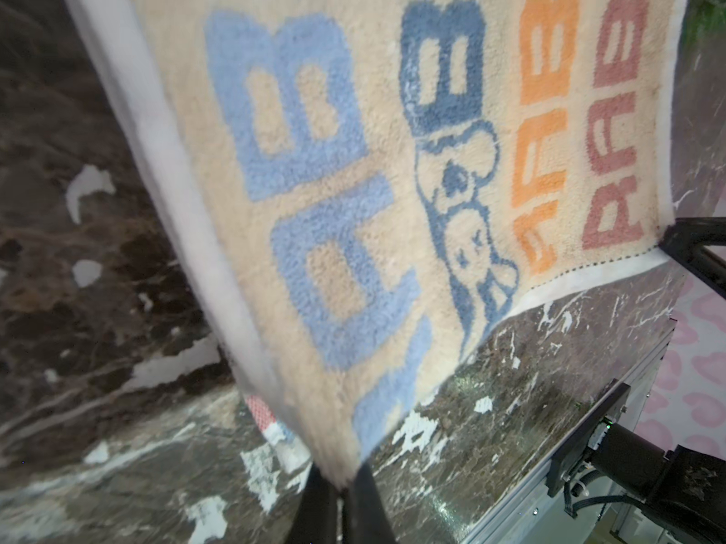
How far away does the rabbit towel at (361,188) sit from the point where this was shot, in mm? ~91 mm
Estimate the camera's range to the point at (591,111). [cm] ~15.8 cm
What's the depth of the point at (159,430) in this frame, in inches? ~3.5 in
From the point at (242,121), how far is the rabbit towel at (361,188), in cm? ~3.7 cm
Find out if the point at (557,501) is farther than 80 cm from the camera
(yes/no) no
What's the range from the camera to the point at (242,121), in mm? ~70 mm
